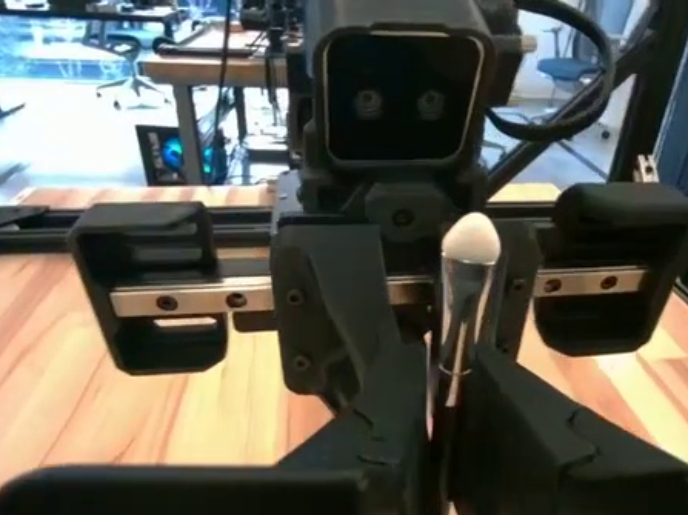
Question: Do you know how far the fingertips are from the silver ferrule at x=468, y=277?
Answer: approx 3.3 centimetres

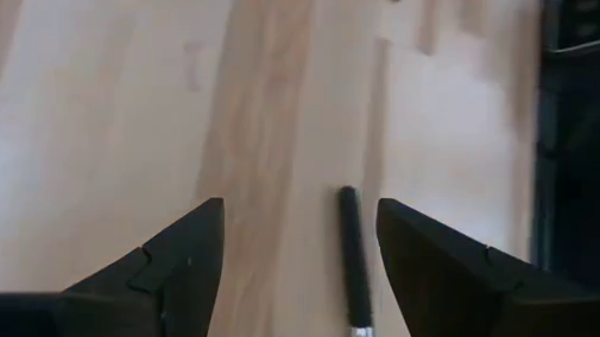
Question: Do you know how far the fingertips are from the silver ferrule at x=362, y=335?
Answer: approx 13.2 centimetres

